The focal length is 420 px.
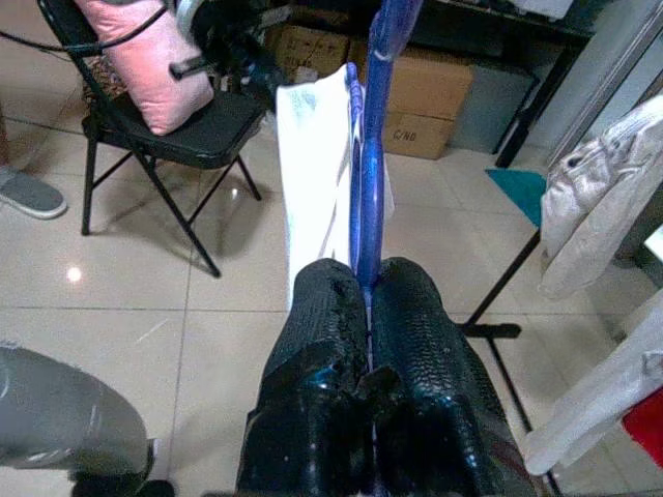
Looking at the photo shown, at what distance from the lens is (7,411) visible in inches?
12.31

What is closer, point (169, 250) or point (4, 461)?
point (4, 461)

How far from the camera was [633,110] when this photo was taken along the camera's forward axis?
654mm

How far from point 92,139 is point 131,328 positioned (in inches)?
18.61

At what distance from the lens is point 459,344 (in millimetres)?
68

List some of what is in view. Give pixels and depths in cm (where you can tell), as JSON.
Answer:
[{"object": "folding chair", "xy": [175, 134], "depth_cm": 97.0}, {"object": "blue hanger", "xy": [367, 155]}]

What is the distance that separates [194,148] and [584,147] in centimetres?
79.0

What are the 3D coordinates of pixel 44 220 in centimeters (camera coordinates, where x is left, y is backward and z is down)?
(86.3, -123.5, -7.4)

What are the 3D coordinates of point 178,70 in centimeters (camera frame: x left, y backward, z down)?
(12.9, -34.6, -14.6)

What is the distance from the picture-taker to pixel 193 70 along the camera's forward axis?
13.73 inches

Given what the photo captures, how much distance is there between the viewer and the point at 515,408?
1.043 m

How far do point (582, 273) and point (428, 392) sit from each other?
875 mm

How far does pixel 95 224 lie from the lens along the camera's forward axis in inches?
49.59

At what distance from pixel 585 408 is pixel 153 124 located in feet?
3.416

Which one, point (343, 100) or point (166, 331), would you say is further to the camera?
point (166, 331)

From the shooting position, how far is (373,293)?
0.292 feet

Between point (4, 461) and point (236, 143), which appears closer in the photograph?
point (4, 461)

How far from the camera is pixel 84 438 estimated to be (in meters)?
0.394
